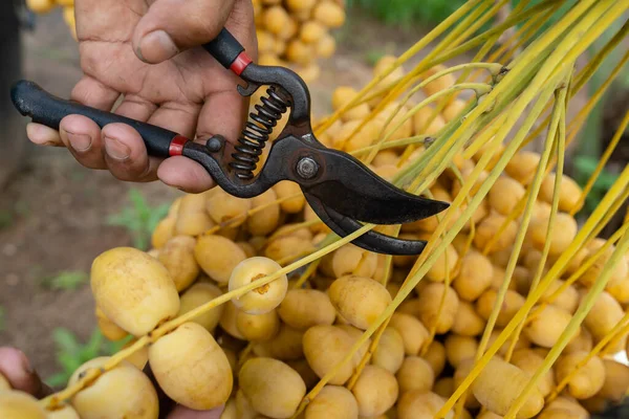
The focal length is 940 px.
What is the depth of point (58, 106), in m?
0.444
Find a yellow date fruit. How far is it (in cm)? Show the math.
Pixel: (133, 289)
Edges: (96, 257), (167, 320)
Apparent size = sqrt((167 - 96)^2 + (320 - 257)^2) = 95 px
Actual size ≈ 3.6 cm
Distance from the camera = focal length * actual size / apparent size = 940 * 3.6 / 95 = 35.6 cm
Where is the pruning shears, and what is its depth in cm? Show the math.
Pixel: (285, 157)
Edges: (18, 82), (439, 211)
Apparent size = sqrt((439 - 18)^2 + (211 - 82)^2) = 440 px
Actual size ≈ 19.6 cm
Distance from the camera = focal length * actual size / apparent size = 940 * 19.6 / 440 = 41.9 cm
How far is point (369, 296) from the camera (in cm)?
40.1
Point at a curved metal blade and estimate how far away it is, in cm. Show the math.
Pixel: (367, 193)
Edges: (320, 177), (433, 215)
Apparent size = sqrt((433 - 320)^2 + (215 - 177)^2) = 119 px
Actual size ≈ 5.1 cm
Distance from the camera = focal length * actual size / apparent size = 940 * 5.1 / 119 = 40.3 cm
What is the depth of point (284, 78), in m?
0.415
